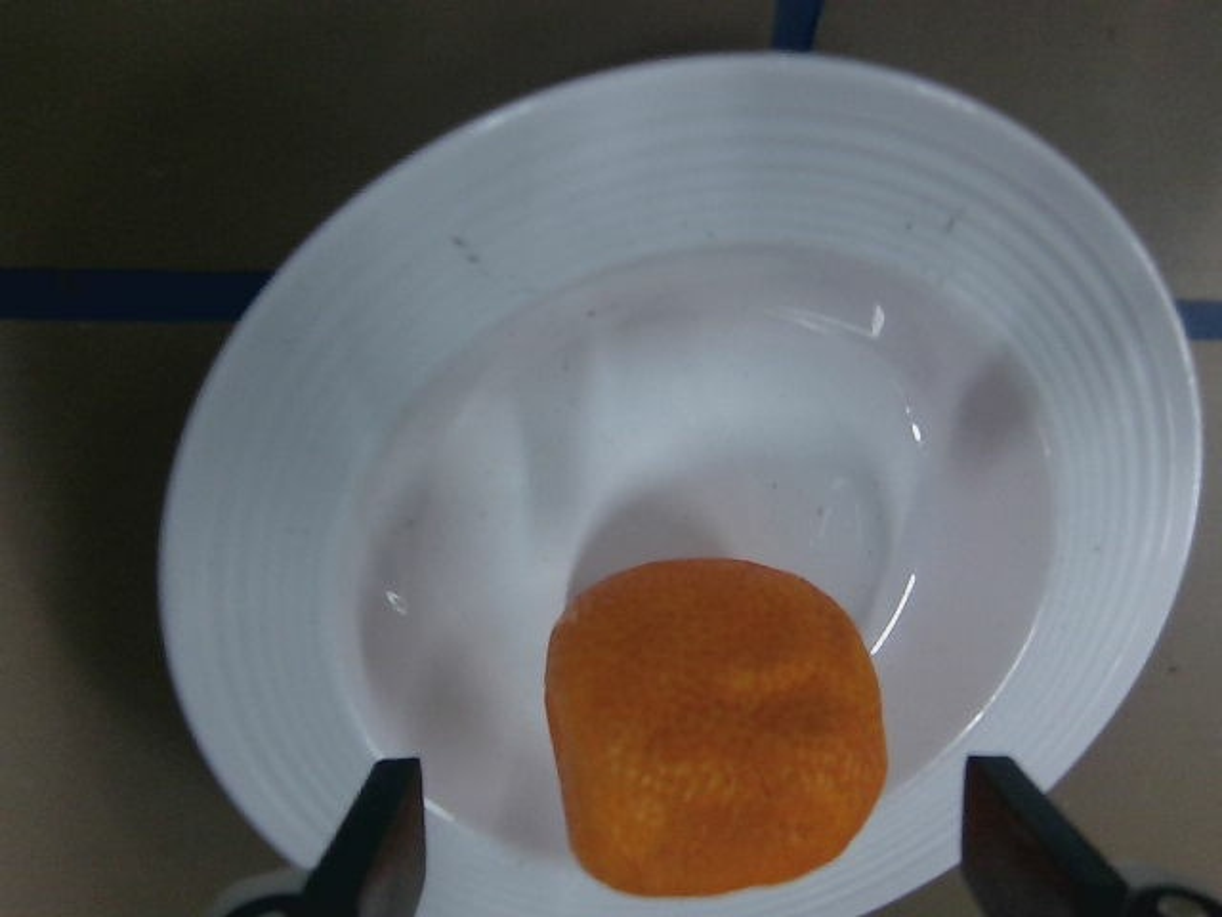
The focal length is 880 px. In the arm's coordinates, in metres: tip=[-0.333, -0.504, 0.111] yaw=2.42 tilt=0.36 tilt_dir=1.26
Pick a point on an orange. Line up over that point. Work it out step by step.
Orange: pixel (715, 698)
Going straight down, the gripper lands at: (648, 657)
Error right in the picture ≈ 0.014 m
Error up in the picture ≈ -0.008 m
Picture right, in the arm's axes = (cos(yaw), sin(yaw)) = (cos(2.42), sin(2.42)) = (-0.751, 0.661)
Picture up, in the arm's axes = (-sin(yaw), cos(yaw)) = (-0.661, -0.751)
Move = error right × picture right + error up × picture up = 0.014 × (-0.751, 0.661) + (-0.008) × (-0.661, -0.751) = (-0.005, 0.015) m
Goal = tip + move = (-0.333, -0.504) + (-0.005, 0.015) = (-0.338, -0.489) m
Length of the move = √((-0.005)² + 0.015²) = 0.016 m
Lined up to begin with (within 0.02 m)? 0.016 < 0.02, so yes
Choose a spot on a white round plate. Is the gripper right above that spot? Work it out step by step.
White round plate: pixel (791, 314)
Going straight down, the gripper lands at: (648, 657)
Error right in the picture ≈ 0.040 m
Error up in the picture ≈ 0.065 m
Picture right, in the arm's axes = (cos(yaw), sin(yaw)) = (cos(2.42), sin(2.42)) = (-0.751, 0.661)
Picture up, in the arm's axes = (-sin(yaw), cos(yaw)) = (-0.661, -0.751)
Move = error right × picture right + error up × picture up = 0.040 × (-0.751, 0.661) + 0.065 × (-0.661, -0.751) = (-0.073, -0.022) m
Goal = tip + move = (-0.333, -0.504) + (-0.073, -0.022) = (-0.406, -0.526) m
Length of the move = √((-0.073)² + (-0.022)²) = 0.076 m
Lined up (within 0.02 m)? 0.076 ≥ 0.02, so no
